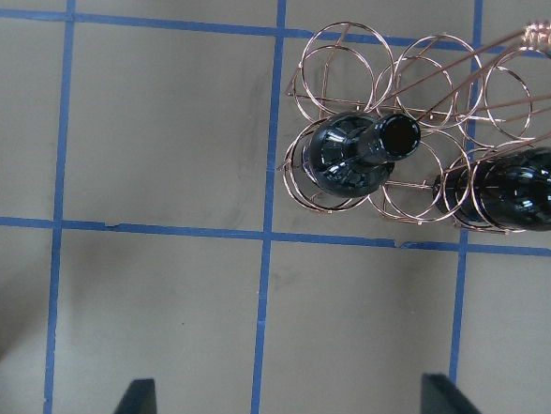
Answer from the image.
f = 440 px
Operator: Should the hand be moved left or right to match up with the bottle located at x=354, y=149?
Robot: Right, as far as I can tell.
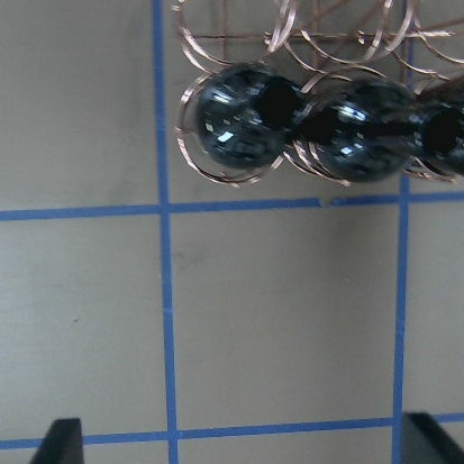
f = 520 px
Operator: Should the hand be moved left or right to match up with the bottle located at x=249, y=108?
Robot: Right, as far as I can tell.
